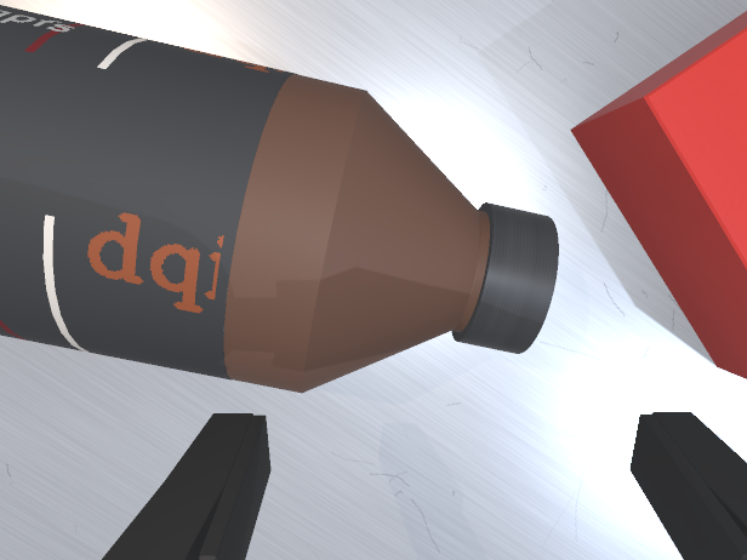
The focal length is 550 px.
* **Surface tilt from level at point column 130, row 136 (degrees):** 18
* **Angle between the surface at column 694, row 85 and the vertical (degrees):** 90
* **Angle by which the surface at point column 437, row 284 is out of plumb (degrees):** 56
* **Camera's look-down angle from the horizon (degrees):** 84
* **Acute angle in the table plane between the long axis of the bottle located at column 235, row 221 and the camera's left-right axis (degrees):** 12
